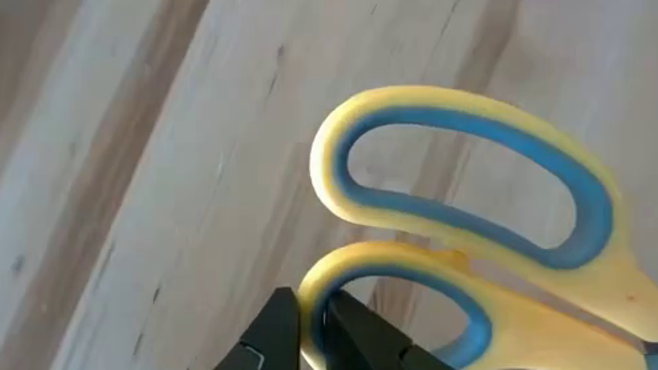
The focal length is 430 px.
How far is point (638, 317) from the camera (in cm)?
11.2
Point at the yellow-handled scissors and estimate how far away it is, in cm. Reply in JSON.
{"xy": [518, 337], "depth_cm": 11.3}
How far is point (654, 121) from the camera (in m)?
0.14
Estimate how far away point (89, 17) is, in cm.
16.1
